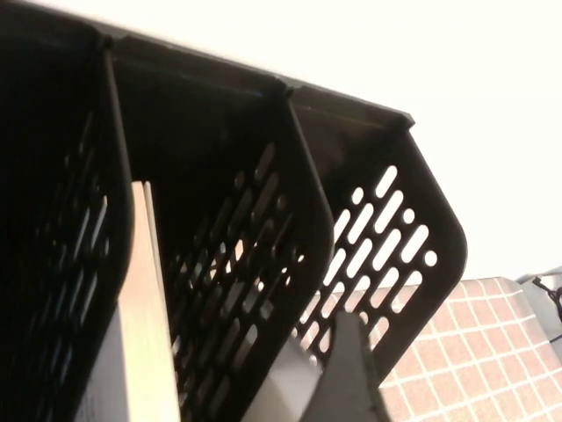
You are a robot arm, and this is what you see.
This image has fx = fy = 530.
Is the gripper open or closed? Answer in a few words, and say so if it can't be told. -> Can't tell from this view
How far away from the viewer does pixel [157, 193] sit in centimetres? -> 26.7 centimeters
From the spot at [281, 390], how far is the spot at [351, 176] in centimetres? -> 12.9 centimeters
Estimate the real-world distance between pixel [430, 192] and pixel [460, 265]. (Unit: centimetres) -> 3.9 centimeters
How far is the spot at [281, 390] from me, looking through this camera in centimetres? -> 23.5 centimeters
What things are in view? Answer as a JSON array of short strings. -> ["black organiser with slotted dividers", "thin pale upright item", "surface with a pinkish grid pattern", "white wall", "blurry dark shape at the bottom", "grey object with black parts at the right edge"]
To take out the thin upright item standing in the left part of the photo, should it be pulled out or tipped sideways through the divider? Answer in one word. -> Pulled
